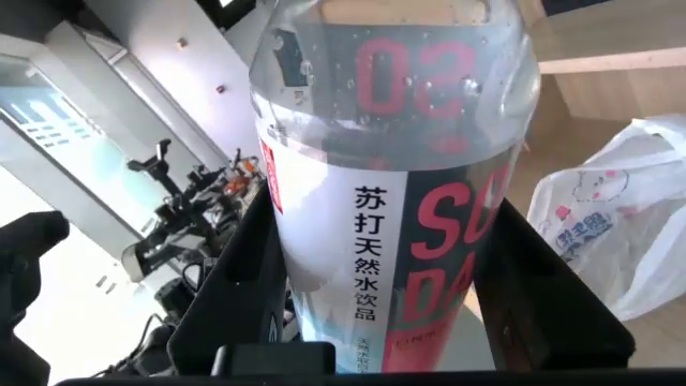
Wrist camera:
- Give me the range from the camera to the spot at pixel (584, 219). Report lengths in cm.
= 58.0
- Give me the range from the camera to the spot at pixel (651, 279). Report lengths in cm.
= 42.1
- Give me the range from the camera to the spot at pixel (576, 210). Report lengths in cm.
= 58.4
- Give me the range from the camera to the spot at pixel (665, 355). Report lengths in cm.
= 41.7
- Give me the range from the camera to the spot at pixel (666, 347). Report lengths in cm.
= 42.2
